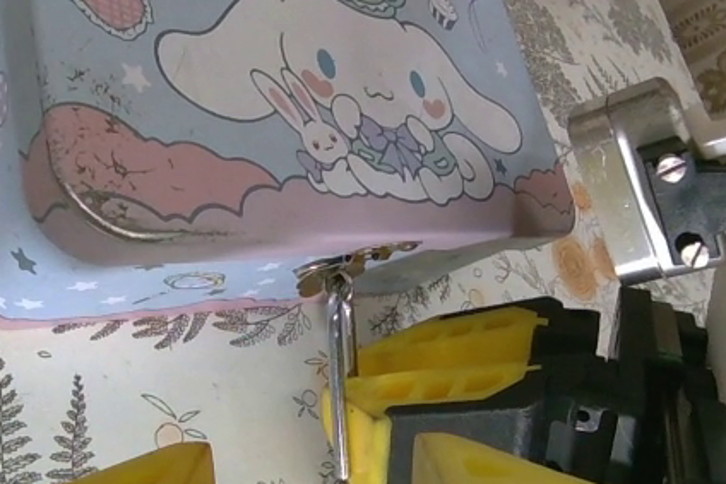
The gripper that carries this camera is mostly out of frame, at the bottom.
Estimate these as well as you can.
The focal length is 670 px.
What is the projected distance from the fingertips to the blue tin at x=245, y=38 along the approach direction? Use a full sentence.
Depth-wise, along the approach, the blue tin at x=245, y=38 lies in front of the fingers by 0.084 m.
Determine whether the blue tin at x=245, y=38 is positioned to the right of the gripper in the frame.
no
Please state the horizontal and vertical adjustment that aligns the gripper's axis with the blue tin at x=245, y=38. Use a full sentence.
Aligning the claw with the blue tin at x=245, y=38 in gripper coordinates takes 0.015 m to the left and 0.045 m up.
